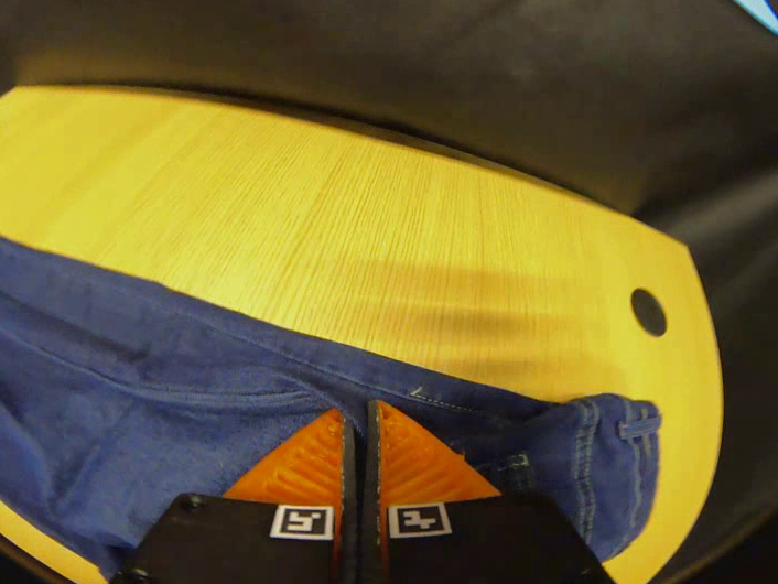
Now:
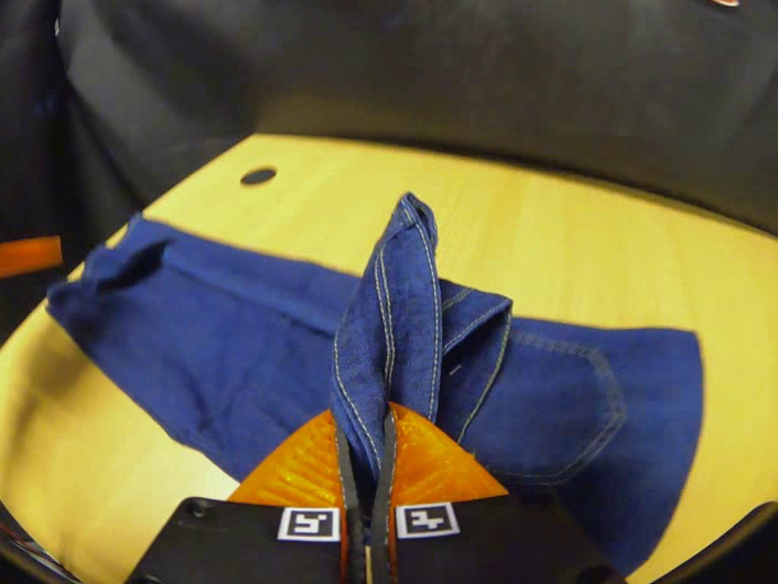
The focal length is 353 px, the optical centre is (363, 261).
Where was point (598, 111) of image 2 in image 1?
[237, 12]
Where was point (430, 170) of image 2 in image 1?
[88, 102]
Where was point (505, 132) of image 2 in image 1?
[152, 54]
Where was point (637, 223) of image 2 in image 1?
[272, 145]
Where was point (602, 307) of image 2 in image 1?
[114, 251]
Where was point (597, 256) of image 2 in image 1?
[160, 186]
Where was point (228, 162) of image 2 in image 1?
out of view
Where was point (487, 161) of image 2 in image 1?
[147, 86]
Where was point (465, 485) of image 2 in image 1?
on the gripper
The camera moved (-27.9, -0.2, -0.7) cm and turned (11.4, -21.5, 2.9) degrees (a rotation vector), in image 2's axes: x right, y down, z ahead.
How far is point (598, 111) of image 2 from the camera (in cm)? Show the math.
In image 1: (237, 12)
Lens distortion: too large to triangulate
Depth ≈ 28.5 cm
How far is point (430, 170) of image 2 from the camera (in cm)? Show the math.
In image 1: (88, 102)
Lens distortion: too large to triangulate
Depth ≈ 40.8 cm
